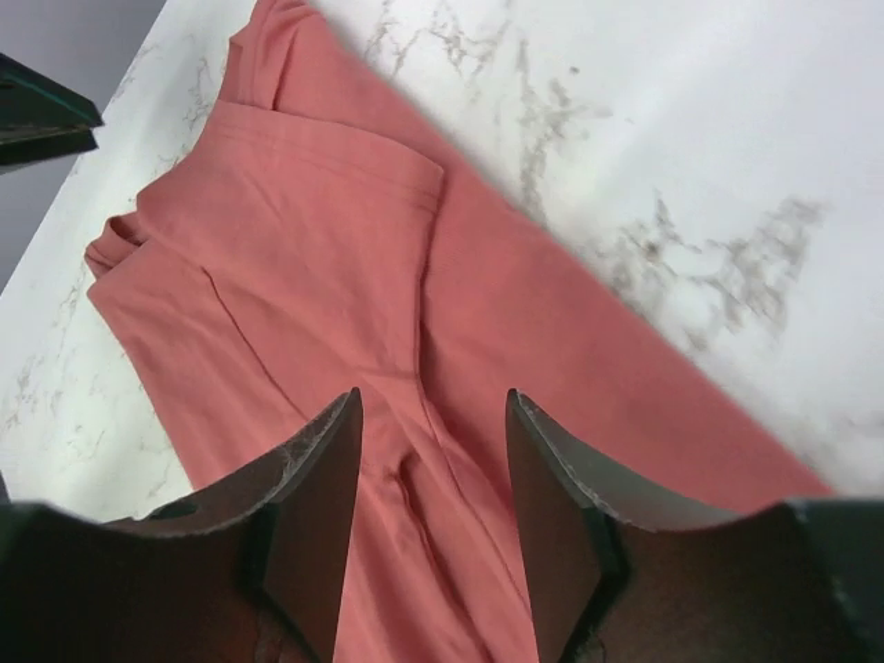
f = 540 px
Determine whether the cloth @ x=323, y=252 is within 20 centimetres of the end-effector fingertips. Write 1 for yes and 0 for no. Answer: 1
